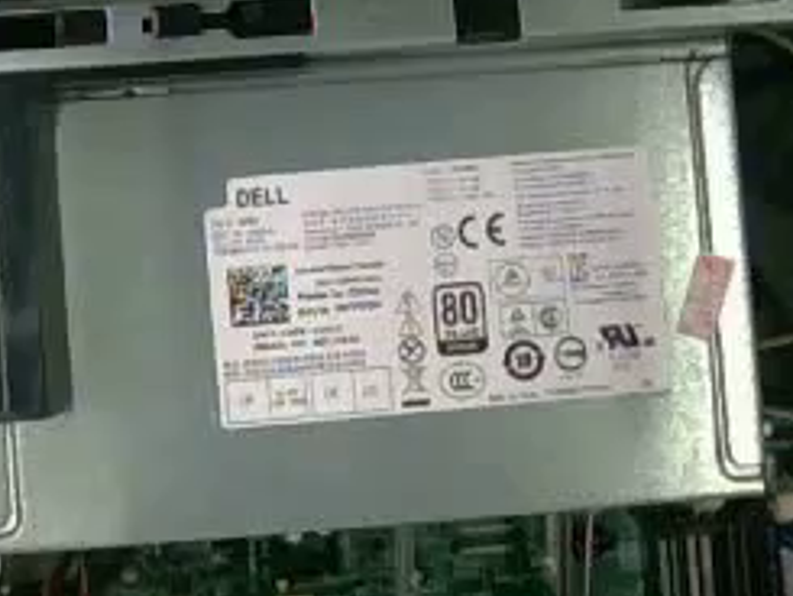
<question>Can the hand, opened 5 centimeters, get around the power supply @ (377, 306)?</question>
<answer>No</answer>
